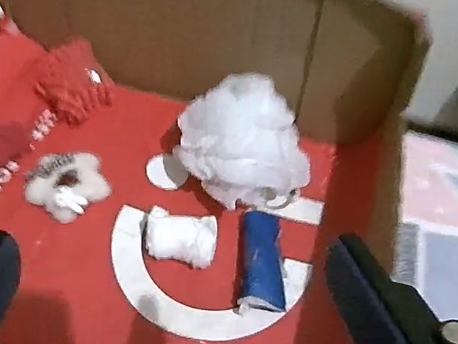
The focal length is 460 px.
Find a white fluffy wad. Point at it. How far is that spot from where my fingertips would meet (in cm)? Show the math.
Where the fingertips would meet: at (173, 241), depth ≈ 12.9 cm
White fluffy wad: at (240, 140), depth ≈ 29.1 cm
Ahead = object depth - fingertip depth = 29.1 - 12.9 = 16.2 cm
Right of the fingertips ≈ 4.5 cm
Down from the fingertips ≈ -2.1 cm
Straight-line distance = √(ahead² + right² + down²) = √(16.2² + 4.5² + (-2.1)²) = 16.9 cm
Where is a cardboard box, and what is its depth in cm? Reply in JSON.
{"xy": [211, 0], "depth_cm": 32.3}
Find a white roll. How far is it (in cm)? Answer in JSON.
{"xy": [181, 240], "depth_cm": 27.9}
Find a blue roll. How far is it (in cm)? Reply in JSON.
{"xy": [262, 262], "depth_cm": 26.7}
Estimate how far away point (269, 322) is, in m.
0.254
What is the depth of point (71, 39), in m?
0.401
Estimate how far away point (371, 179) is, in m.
0.305
